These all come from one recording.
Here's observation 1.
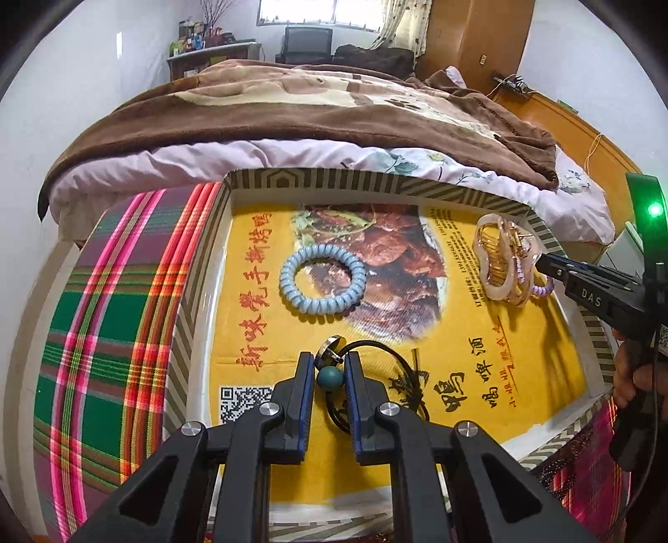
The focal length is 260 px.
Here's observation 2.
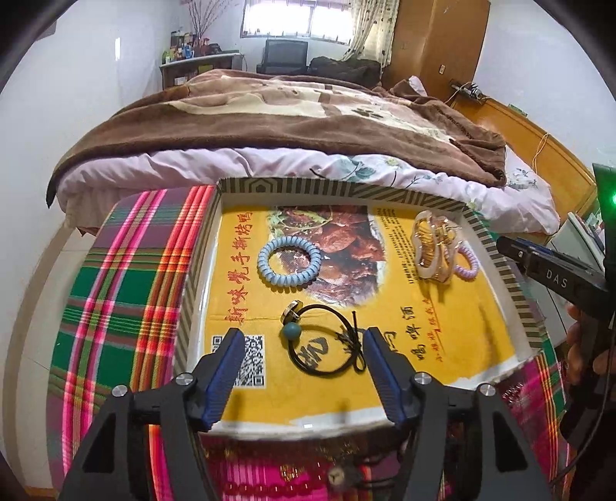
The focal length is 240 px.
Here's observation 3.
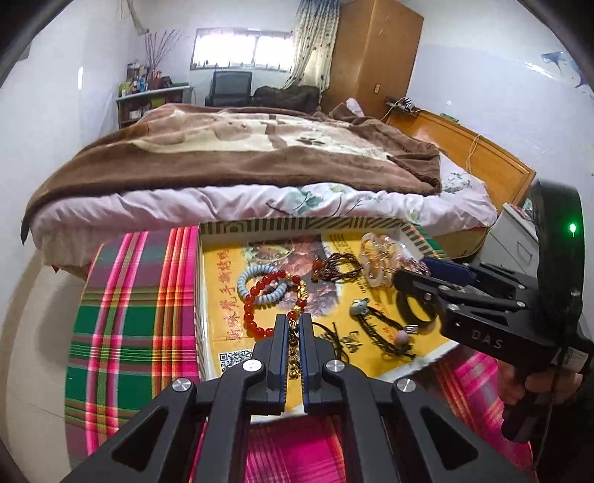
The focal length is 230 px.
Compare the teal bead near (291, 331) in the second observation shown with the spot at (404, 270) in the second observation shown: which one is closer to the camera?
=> the teal bead near (291, 331) in the second observation shown
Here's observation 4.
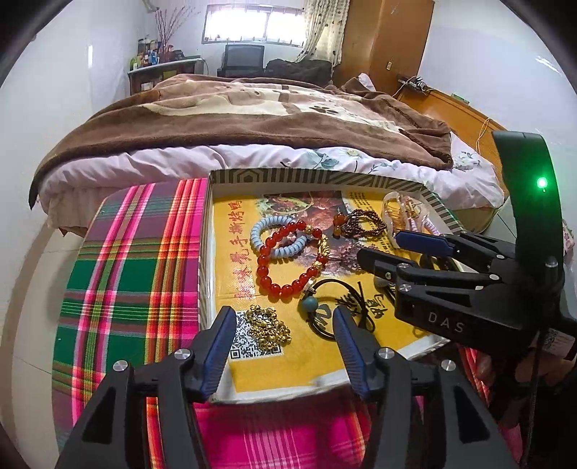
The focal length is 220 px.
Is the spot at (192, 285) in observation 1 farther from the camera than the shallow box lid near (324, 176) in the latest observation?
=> no
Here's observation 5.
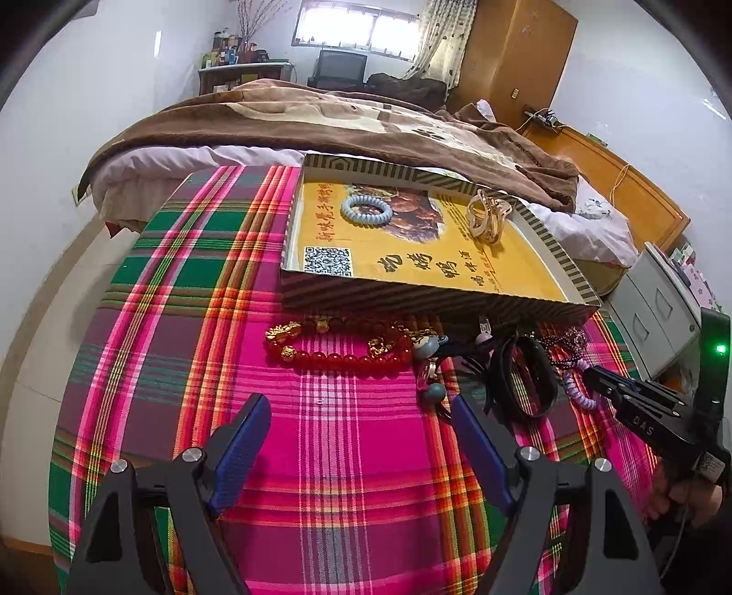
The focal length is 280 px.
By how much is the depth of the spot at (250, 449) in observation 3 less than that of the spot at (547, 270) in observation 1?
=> 2.2 inches
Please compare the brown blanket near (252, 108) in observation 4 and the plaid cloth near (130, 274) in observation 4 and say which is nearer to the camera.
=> the plaid cloth
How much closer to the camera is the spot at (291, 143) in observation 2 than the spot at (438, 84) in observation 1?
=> 29.2 inches
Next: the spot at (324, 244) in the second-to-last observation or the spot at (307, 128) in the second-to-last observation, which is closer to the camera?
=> the spot at (324, 244) in the second-to-last observation
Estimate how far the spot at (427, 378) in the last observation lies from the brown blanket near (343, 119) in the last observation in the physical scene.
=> around 37.1 inches
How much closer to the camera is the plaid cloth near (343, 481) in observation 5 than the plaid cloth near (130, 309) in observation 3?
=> 2.5 inches
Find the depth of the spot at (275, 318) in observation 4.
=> around 6.5 inches
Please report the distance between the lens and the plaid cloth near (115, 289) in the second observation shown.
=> around 6.6 inches
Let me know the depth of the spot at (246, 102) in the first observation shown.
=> around 19.8 inches
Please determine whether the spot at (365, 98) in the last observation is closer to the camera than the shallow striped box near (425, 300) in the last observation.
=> no
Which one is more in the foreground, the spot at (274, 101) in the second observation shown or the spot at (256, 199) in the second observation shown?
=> the spot at (256, 199) in the second observation shown
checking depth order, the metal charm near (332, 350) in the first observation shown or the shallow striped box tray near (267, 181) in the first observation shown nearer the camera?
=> the metal charm
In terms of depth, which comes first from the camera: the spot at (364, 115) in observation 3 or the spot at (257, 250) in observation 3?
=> the spot at (257, 250) in observation 3
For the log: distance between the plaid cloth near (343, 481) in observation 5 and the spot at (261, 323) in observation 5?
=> around 4.4 inches
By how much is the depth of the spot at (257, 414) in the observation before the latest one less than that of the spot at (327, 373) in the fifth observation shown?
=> 1.8 inches
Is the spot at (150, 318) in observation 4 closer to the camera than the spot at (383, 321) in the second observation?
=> yes
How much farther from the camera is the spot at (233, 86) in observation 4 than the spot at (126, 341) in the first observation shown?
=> 31.6 inches
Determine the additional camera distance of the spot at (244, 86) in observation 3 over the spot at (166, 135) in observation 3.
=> around 54.7 inches
